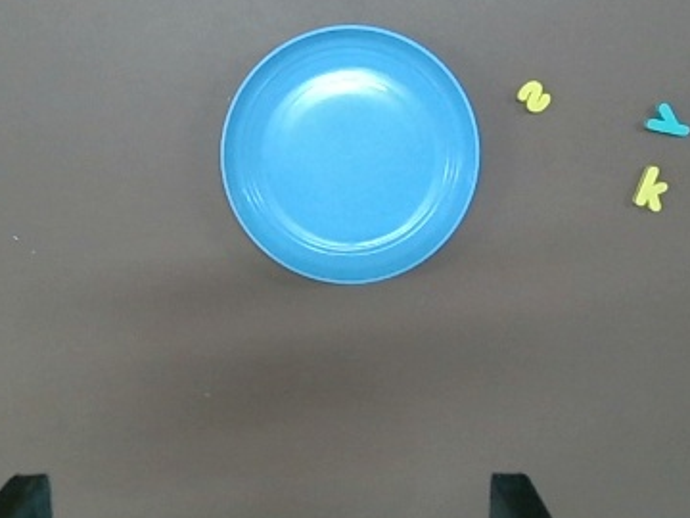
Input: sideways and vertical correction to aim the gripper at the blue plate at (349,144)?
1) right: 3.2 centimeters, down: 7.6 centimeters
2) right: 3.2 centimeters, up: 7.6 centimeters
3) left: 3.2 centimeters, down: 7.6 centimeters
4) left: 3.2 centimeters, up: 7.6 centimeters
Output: 2
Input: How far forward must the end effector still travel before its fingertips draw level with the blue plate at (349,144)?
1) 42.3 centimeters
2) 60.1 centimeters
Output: 1
